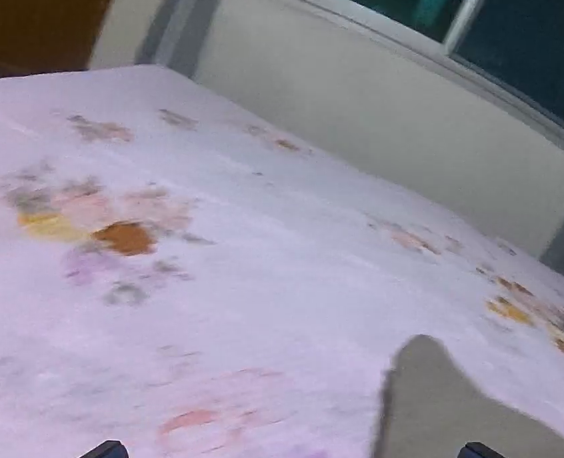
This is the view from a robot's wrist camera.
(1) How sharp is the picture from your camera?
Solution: The picture is rather blurry, with soft edges and little fine detail.
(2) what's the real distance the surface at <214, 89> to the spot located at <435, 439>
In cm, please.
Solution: 170.9
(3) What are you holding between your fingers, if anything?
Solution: Nothing that I can see
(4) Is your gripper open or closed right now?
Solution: My gripper looks open, with its two dark tips far apart at the bottom of the view.
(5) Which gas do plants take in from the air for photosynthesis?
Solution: Carbon dioxide
